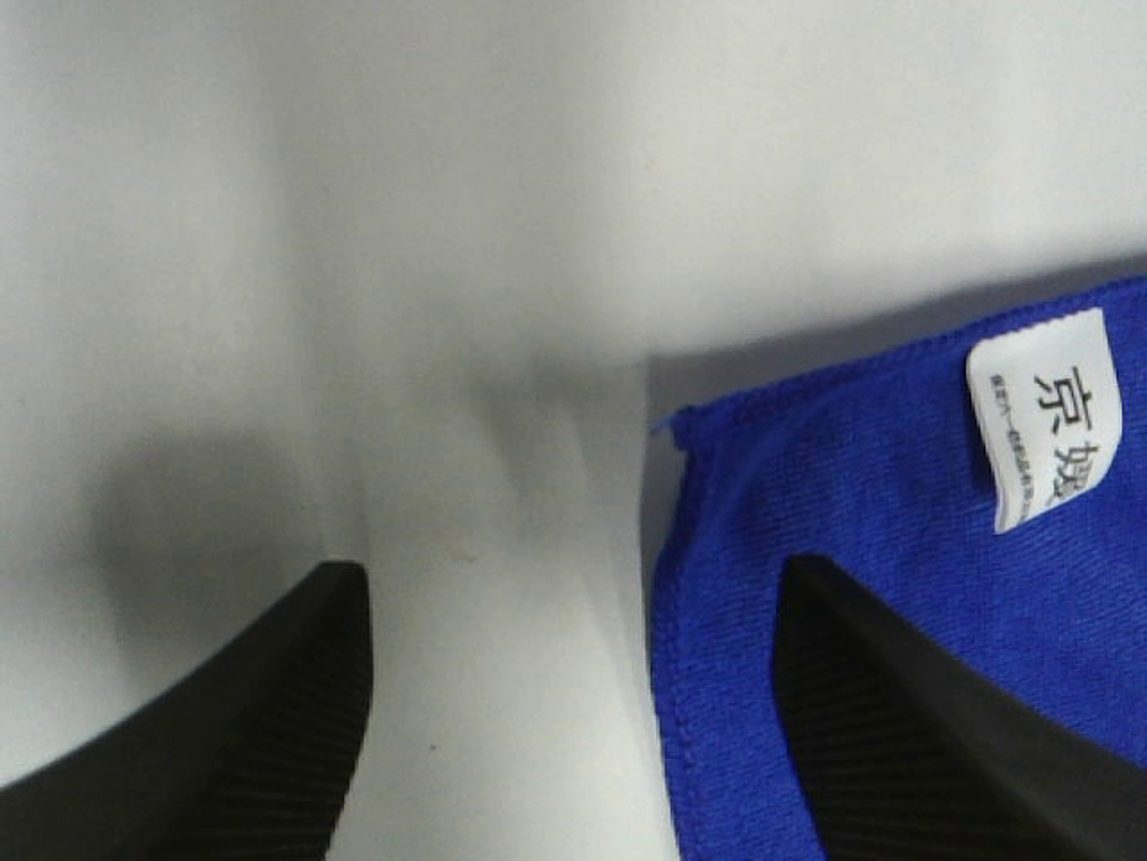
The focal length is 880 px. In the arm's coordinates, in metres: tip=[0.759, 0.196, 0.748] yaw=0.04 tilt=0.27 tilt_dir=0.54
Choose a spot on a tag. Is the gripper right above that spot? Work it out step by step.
Tag: pixel (1051, 420)
Where the gripper would land: (538, 564)
Gap right in the picture ≈ 0.079 m
Gap up in the picture ≈ 0.024 m
Picture right, in the arm's axes = (cos(yaw), sin(yaw)) = (cos(0.04), sin(0.04)) = (0.999, 0.040)
Picture up, in the arm's axes = (-sin(yaw), cos(yaw)) = (-0.040, 0.999)
Move = gap right × picture right + gap up × picture up = 0.079 × (0.999, 0.040) + 0.024 × (-0.040, 0.999) = (0.078, 0.027) m
Target = tip + move = (0.759, 0.196) + (0.078, 0.027) = (0.837, 0.223) m
Distance to move = √(0.078² + 0.027²) = 0.083 m
Lined up (within 0.02 m)? 0.083 ≥ 0.02, so no
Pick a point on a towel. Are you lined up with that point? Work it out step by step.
Towel: pixel (843, 539)
Where the gripper would land: (538, 564)
Gap right in the picture ≈ 0.049 m
Gap up in the picture ≈ 0.004 m
Picture right, in the arm's axes = (cos(yaw), sin(yaw)) = (cos(0.04), sin(0.04)) = (0.999, 0.040)
Picture up, in the arm's axes = (-sin(yaw), cos(yaw)) = (-0.040, 0.999)
Move = gap right × picture right + gap up × picture up = 0.049 × (0.999, 0.040) + 0.004 × (-0.040, 0.999) = (0.049, 0.006) m
Target = tip + move = (0.759, 0.196) + (0.049, 0.006) = (0.808, 0.202) m
Distance to move = √(0.049² + 0.006²) = 0.049 m
Lined up (within 0.02 m)? 0.049 ≥ 0.02, so no
